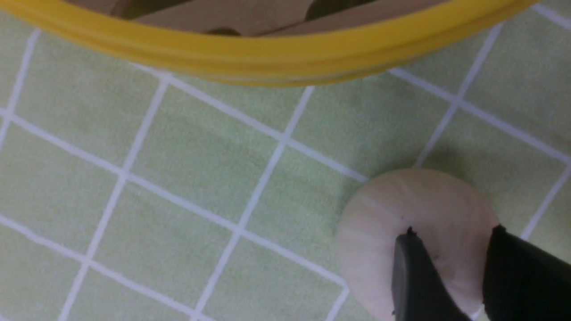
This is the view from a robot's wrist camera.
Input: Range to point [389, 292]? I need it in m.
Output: 0.131m
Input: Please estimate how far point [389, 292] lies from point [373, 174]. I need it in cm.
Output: 4.3cm
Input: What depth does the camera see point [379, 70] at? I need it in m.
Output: 0.143m
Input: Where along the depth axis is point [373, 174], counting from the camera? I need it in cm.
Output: 15.2cm
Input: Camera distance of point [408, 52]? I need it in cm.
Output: 8.8cm
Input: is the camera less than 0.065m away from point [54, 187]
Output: no
